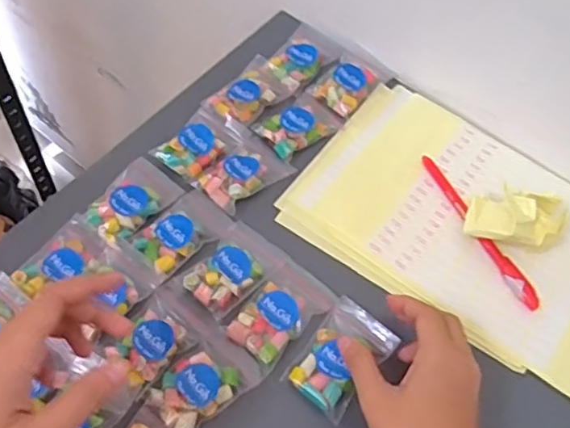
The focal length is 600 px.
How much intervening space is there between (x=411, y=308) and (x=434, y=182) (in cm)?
14.6

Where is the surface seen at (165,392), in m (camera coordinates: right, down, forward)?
(-0.079, 0.118, 0.392)

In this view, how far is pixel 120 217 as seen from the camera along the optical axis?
0.457 meters

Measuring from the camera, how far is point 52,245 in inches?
17.45

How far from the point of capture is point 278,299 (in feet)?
1.403

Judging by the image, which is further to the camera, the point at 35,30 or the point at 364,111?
the point at 35,30

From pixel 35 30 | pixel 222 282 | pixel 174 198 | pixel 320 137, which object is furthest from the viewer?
pixel 35 30

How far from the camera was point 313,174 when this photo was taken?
0.508 metres

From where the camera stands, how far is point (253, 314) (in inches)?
16.78

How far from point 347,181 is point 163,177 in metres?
0.153

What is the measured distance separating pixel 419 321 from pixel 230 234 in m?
0.156

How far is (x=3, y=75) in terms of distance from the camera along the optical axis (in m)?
0.864

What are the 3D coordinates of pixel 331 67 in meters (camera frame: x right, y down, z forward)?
(0.042, -0.134, 0.558)

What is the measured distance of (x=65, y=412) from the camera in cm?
26.4

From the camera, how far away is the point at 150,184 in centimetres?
47.9

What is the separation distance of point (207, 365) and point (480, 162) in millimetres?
291

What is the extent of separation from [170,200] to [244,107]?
11.3cm

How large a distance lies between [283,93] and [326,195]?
4.32 inches

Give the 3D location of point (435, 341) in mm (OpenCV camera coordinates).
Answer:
(90, 77, 369)

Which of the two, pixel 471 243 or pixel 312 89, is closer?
pixel 471 243

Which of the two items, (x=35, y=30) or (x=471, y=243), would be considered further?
(x=35, y=30)

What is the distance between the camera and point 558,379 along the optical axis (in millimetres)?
433

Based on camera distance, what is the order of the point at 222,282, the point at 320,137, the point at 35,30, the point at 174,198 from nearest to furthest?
1. the point at 222,282
2. the point at 174,198
3. the point at 320,137
4. the point at 35,30
